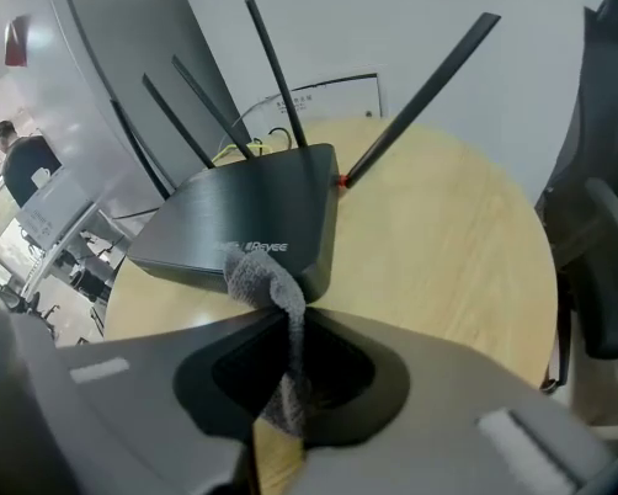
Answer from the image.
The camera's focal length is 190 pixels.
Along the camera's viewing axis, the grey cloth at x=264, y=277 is 5 in out.
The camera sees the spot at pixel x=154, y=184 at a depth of 9 in.
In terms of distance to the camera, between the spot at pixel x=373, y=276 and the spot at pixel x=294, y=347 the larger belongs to the spot at pixel x=373, y=276.
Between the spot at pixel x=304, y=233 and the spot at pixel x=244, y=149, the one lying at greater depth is the spot at pixel x=244, y=149.
